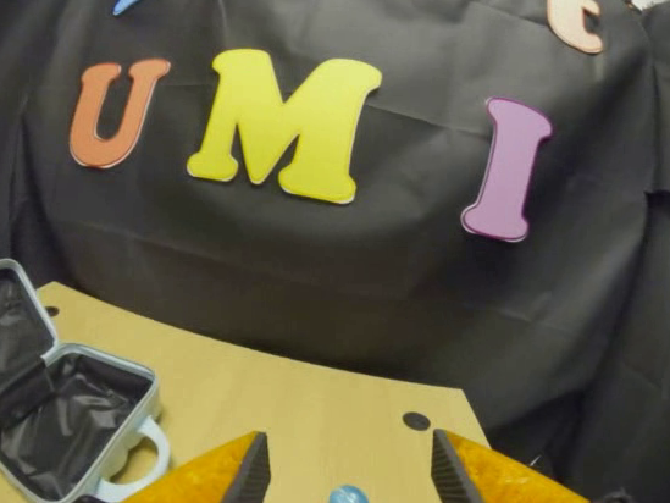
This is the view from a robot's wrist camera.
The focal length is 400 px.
Query: Tell me how far it is between the cloth-walled recording booth at (666, 259) and point (421, 387). Give it in inches. Digits only.
Result: 26.0
Query: how far point (180, 321) from point (147, 235)
Give it in inches. Digits only.
Result: 9.1
Query: How much distance lies between point (548, 195) and point (509, 210), point to point (inches)? Digits only.
Result: 4.3
